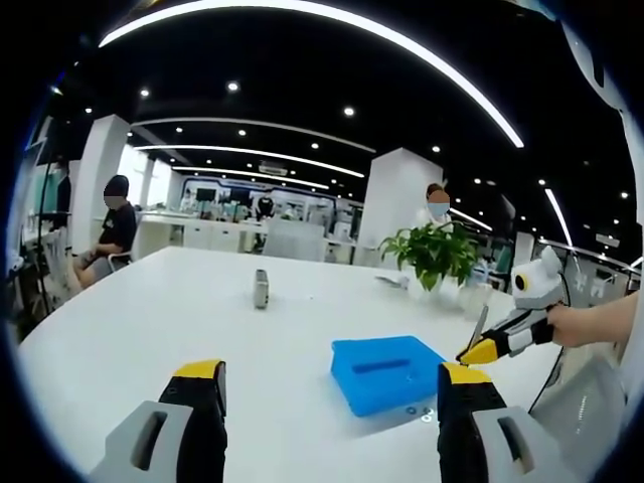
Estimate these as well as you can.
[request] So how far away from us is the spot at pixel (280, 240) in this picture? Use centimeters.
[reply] About 167.1 cm from the camera.
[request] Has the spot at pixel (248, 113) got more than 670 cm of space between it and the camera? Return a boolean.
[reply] False
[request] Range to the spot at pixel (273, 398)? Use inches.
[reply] That's 9.0 in.
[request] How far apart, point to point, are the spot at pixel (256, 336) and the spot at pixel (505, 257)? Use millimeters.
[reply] Somewhere around 1863 mm.
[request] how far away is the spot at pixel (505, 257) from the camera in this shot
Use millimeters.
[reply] It's about 1330 mm away.
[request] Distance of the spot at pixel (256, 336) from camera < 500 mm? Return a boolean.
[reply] True
